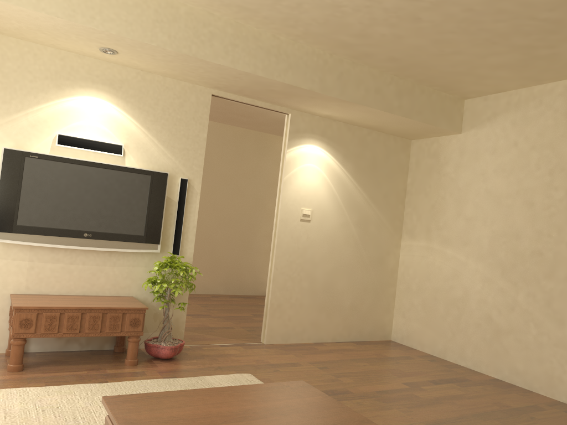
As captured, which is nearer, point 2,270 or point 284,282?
point 2,270

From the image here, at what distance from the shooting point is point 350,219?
591 cm

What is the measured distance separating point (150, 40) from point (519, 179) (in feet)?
12.4

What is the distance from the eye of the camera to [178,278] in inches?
190

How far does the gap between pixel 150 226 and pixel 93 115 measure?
1108 mm

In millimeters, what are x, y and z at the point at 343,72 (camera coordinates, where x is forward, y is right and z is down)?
(4809, 588, -1369)

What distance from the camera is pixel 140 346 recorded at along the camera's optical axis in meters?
4.66

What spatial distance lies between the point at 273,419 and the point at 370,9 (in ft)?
9.82

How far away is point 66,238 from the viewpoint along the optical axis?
420 centimetres

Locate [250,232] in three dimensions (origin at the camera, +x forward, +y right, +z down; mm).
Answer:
(8864, -595, 355)

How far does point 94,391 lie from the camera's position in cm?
344

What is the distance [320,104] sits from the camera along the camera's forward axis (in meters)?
5.11

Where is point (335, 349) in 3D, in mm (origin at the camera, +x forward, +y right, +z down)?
(5484, 584, 1530)

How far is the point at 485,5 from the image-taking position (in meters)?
3.46

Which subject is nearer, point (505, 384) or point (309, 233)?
point (505, 384)

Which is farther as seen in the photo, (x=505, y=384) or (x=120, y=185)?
(x=505, y=384)

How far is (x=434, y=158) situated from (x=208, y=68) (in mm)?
3110

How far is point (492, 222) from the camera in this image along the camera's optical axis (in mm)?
5235

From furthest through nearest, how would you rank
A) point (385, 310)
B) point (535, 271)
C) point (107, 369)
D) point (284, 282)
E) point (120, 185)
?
1. point (385, 310)
2. point (284, 282)
3. point (535, 271)
4. point (120, 185)
5. point (107, 369)

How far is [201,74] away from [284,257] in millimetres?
2134

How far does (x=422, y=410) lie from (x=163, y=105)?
138 inches

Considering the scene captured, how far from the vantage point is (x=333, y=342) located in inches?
230

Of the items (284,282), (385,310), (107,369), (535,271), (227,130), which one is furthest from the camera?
(227,130)
